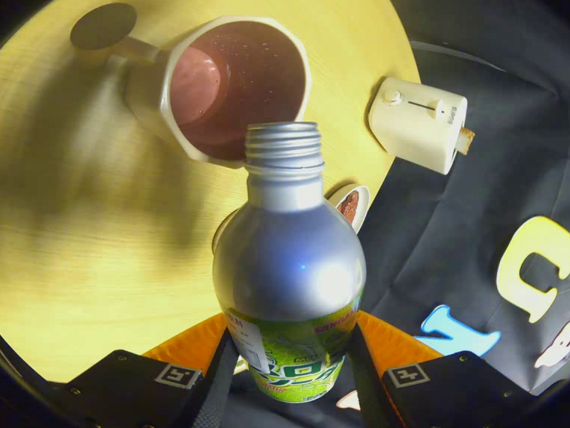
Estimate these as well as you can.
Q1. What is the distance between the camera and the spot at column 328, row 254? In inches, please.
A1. I'd say 3.2 inches.

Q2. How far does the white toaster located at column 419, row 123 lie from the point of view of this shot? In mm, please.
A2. Around 336 millimetres.

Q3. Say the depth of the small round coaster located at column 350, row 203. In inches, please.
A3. Looks like 19.8 inches.

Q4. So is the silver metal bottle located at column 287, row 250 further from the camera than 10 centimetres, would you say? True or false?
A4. false

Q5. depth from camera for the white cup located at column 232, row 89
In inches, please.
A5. About 7.0 inches.

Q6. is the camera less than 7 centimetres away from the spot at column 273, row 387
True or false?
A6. false

